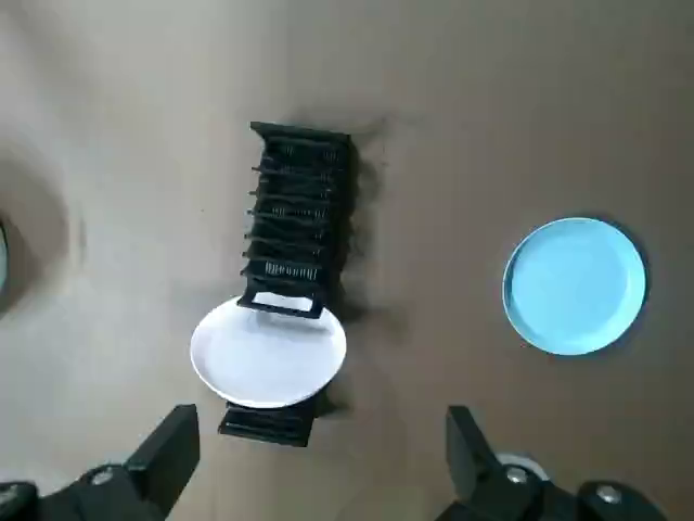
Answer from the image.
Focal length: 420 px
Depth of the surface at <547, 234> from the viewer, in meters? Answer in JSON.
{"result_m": 0.555}
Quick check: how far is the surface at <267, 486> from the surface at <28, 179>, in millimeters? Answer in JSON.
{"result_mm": 568}
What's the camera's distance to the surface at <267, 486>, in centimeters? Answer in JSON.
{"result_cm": 63.4}
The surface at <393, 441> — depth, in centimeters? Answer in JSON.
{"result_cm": 61.2}
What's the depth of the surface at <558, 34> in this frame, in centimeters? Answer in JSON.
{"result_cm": 52.4}
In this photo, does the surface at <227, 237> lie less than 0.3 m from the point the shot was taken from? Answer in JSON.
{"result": false}
